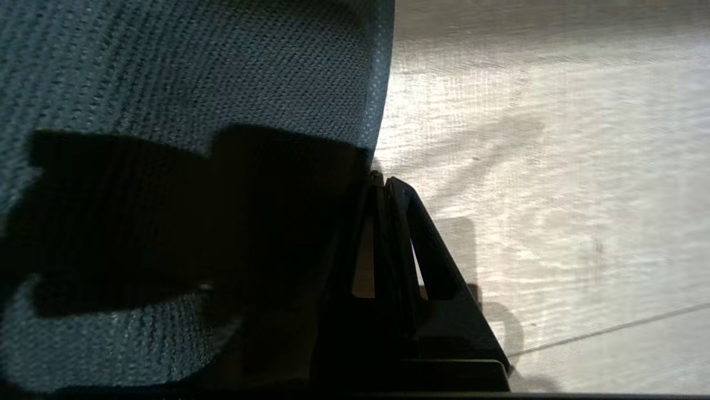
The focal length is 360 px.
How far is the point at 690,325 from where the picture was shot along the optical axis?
0.144 m

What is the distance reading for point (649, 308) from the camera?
142mm

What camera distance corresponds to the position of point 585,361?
5.71 inches
